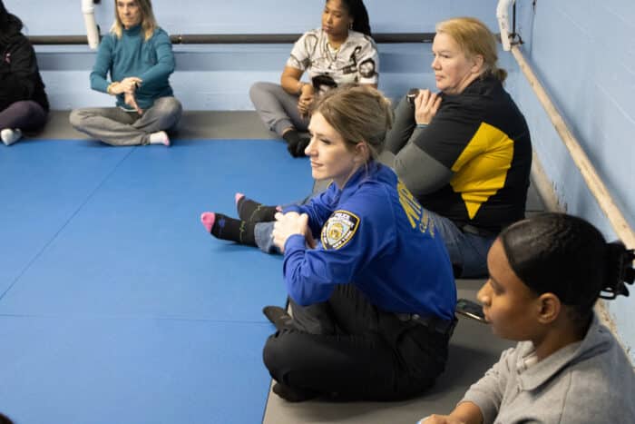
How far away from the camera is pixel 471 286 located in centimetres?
292

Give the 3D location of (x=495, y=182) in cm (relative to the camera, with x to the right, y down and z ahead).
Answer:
(73, -12, 278)

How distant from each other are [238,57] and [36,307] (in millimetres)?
2939

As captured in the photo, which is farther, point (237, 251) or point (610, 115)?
point (237, 251)

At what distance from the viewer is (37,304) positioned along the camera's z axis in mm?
2906

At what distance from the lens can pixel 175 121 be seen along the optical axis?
480 cm

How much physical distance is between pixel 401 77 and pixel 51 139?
2.60 meters

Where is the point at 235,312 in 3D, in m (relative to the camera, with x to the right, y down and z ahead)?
(-0.34, 0.41, 2.82)

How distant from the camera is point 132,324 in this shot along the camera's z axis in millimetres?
2754

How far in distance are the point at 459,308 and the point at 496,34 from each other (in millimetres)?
3025

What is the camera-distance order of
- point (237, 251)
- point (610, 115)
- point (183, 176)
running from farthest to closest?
1. point (183, 176)
2. point (237, 251)
3. point (610, 115)

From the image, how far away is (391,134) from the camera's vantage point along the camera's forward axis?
331 cm

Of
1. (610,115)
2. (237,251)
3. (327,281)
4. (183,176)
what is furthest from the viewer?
(183,176)

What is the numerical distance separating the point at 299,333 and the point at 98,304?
111 centimetres

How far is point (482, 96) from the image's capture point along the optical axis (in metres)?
2.71

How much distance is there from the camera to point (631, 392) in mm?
1284

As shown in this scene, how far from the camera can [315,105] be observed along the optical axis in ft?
7.19

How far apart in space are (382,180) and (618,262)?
2.93 ft

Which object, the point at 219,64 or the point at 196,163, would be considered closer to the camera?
the point at 196,163

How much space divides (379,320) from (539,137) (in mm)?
2332

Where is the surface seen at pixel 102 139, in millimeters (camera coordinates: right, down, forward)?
(-1475, -499, 4703)

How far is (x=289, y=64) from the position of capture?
4785 mm

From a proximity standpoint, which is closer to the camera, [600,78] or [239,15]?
[600,78]
